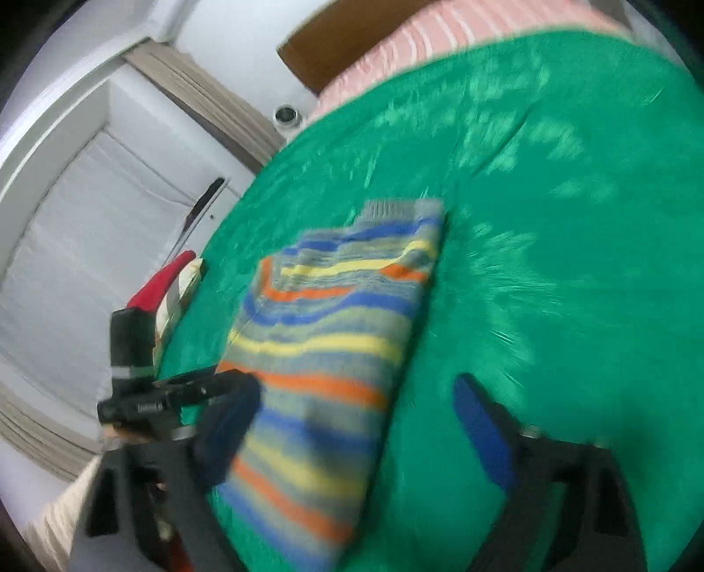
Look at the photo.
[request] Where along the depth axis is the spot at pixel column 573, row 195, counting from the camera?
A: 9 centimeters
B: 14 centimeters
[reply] B
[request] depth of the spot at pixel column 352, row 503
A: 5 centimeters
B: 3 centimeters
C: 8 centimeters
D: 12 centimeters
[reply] D
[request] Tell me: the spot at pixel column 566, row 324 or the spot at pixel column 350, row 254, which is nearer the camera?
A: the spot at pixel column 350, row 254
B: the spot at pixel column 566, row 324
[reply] B
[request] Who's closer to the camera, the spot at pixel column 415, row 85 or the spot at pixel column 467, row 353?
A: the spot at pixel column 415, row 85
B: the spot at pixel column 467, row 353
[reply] B
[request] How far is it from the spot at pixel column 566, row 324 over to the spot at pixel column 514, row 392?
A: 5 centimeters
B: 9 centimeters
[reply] A
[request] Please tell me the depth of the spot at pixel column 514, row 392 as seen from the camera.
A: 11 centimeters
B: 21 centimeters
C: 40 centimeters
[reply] A
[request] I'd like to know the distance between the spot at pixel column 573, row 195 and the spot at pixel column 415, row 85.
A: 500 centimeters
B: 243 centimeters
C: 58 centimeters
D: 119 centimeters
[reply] C
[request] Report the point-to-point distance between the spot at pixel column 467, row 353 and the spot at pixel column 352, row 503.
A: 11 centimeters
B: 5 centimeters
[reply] A
